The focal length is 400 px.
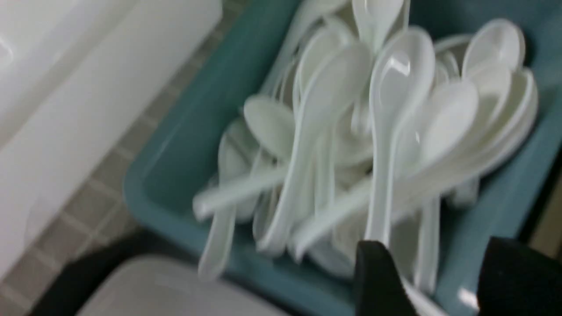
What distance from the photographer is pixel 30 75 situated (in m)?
0.221

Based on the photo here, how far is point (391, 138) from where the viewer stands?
0.820 ft

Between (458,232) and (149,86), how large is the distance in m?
0.260

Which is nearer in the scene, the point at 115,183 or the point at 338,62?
the point at 338,62

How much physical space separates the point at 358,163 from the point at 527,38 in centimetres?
17.0

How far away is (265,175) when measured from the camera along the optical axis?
0.868 ft

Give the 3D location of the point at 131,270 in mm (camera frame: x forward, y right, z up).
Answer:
(308, -121, -81)

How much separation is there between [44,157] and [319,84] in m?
0.190

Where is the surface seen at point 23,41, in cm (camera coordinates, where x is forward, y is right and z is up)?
(22.2, -14.8, 6.9)

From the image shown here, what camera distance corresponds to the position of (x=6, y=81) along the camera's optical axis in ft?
0.699

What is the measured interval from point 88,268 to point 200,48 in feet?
0.686

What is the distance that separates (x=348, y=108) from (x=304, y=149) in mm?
41

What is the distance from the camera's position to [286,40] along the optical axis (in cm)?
30.7

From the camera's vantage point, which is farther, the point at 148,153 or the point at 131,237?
the point at 131,237

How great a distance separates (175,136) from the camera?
26.0 cm

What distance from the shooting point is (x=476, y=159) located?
0.234m

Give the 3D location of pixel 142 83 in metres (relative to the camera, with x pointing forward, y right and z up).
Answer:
(0.318, -0.117, 0.065)

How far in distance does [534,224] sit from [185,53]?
0.966 feet

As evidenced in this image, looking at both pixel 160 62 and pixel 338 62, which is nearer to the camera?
pixel 338 62

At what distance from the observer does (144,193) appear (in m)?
0.254

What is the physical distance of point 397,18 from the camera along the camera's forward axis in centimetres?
29.3
